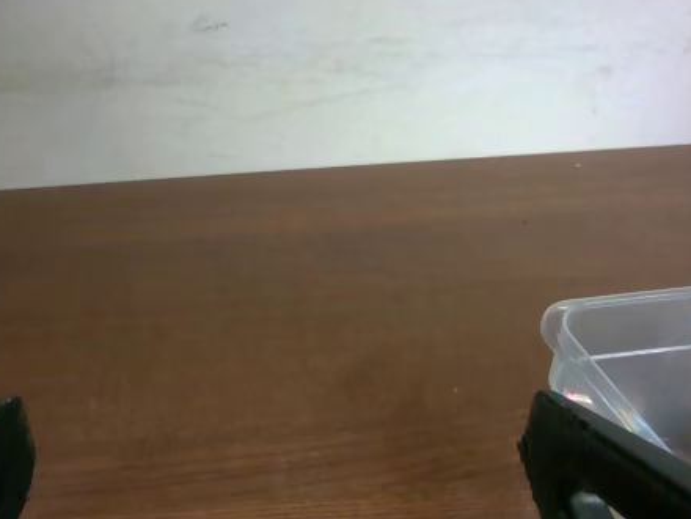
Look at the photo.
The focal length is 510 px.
In the pointing direction, the distance still to close between the jaws and the container near x=666, y=354 is 13.5 cm.
The off-center distance of the container near x=666, y=354 from the gripper centerline is 19.5 cm right.
